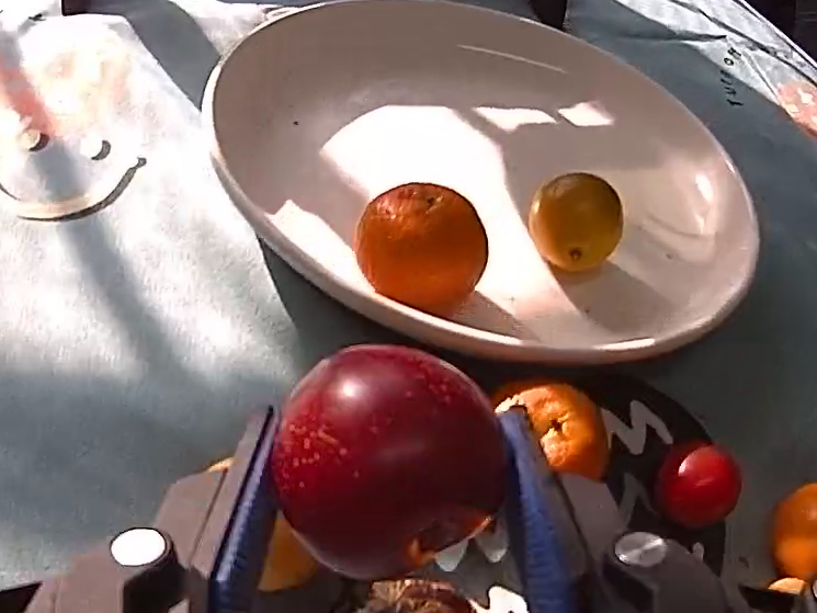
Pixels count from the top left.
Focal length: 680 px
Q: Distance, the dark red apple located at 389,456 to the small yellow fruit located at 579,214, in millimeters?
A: 183 mm
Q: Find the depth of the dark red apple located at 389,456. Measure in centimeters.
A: 9.5 cm
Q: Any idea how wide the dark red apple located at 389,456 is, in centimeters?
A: 3.7 cm
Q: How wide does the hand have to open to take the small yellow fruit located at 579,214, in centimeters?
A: 3.9 cm
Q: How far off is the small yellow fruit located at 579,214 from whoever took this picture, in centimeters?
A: 25.6 cm
